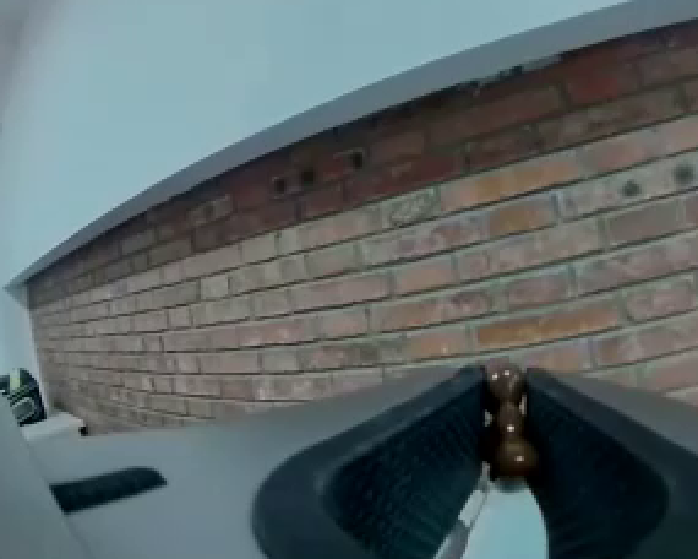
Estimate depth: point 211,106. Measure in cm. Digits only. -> 68.8
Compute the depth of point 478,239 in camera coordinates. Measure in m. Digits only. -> 0.551
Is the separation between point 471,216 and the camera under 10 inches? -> No.
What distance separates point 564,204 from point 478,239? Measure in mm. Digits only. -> 145
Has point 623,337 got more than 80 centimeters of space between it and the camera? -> No.
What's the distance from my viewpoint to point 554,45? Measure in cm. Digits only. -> 37.8
